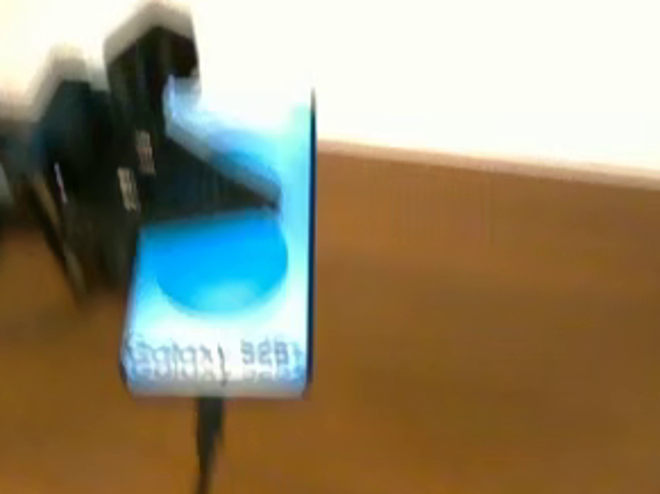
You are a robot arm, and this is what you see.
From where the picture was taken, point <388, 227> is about 0.69 m away.
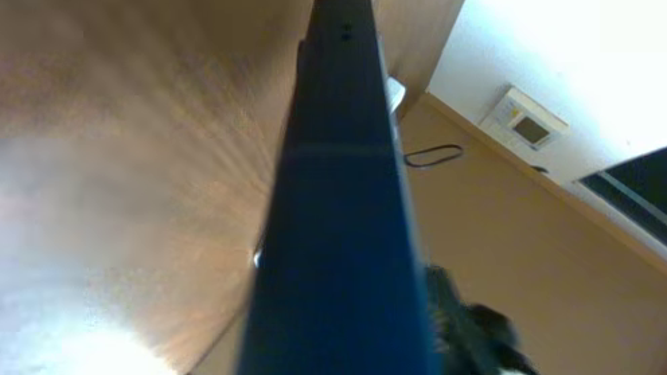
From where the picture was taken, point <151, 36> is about 0.18 m away.
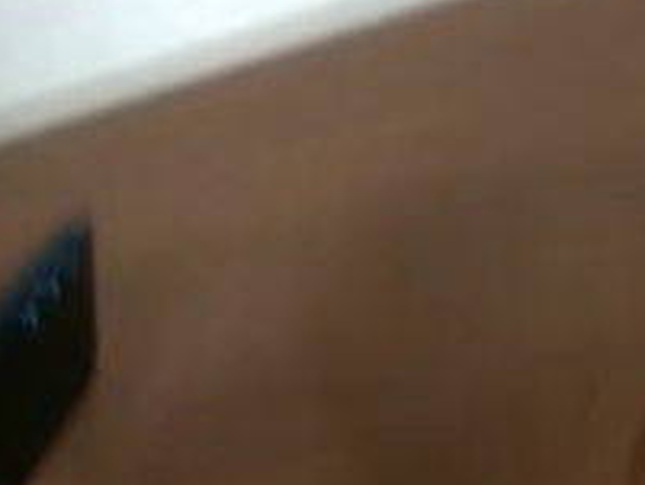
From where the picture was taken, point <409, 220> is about 0.52 m away.
